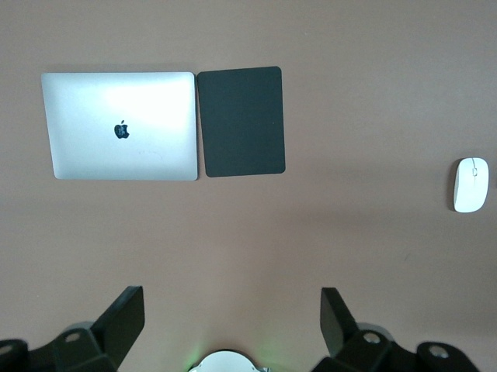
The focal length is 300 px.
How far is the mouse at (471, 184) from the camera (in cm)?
61.1
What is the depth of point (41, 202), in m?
0.641
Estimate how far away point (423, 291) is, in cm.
66.5
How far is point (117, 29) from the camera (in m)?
0.564
